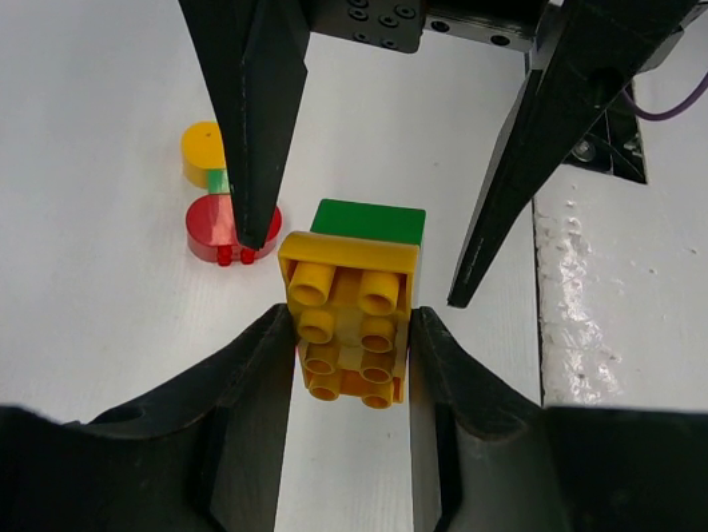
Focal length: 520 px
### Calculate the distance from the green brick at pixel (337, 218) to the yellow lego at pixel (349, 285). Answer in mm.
30

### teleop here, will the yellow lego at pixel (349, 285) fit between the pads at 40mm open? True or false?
true

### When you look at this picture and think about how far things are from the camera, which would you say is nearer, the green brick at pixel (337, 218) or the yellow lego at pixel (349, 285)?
yellow lego

